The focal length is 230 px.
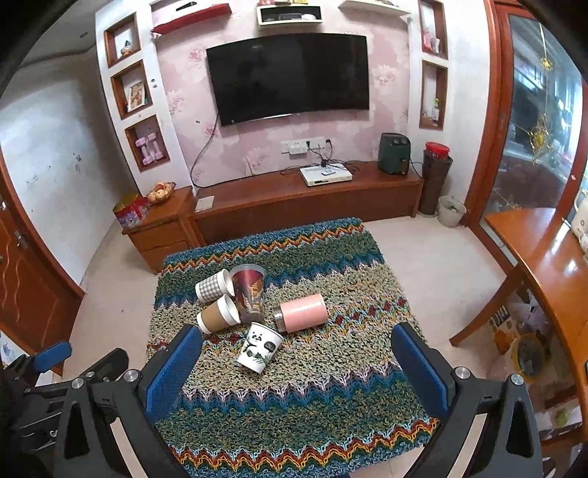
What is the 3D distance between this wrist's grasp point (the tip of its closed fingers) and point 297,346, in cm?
35.0

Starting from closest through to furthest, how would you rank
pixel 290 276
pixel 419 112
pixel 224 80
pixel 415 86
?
pixel 290 276 < pixel 224 80 < pixel 415 86 < pixel 419 112

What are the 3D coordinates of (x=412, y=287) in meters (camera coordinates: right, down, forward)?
(0.709, 0.170, 1.272)

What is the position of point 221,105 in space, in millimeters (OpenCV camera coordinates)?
(-511, -1027, 1195)

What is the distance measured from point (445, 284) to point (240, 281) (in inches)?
52.45

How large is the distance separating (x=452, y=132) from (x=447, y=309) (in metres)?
1.47

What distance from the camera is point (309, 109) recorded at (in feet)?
4.34

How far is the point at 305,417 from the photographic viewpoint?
0.34 meters

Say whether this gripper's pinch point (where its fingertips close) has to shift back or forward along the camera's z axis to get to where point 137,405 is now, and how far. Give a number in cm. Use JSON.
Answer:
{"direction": "back", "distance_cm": 7.9}

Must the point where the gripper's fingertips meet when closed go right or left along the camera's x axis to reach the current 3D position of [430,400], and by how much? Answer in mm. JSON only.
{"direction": "right", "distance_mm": 51}

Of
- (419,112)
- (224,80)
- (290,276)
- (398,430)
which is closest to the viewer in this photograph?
(398,430)

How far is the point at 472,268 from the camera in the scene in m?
1.30

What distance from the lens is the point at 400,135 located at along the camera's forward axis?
1.42 metres

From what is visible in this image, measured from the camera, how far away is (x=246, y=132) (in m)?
1.41

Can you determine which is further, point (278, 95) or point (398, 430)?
point (278, 95)

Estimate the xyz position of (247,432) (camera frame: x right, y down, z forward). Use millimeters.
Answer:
(-93, 323, 328)

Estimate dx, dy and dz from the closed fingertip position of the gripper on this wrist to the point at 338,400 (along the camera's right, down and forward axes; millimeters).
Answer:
(75, 227, 232)

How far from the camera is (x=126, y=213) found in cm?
111.9

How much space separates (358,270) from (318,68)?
140.2cm

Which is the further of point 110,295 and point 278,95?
point 110,295

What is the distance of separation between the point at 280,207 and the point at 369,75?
1222mm

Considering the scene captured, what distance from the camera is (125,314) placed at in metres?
1.30

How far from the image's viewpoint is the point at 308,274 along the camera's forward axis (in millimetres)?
578

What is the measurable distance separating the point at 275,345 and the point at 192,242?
1249mm

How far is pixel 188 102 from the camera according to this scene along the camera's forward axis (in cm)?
114.7

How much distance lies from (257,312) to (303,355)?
0.428 feet
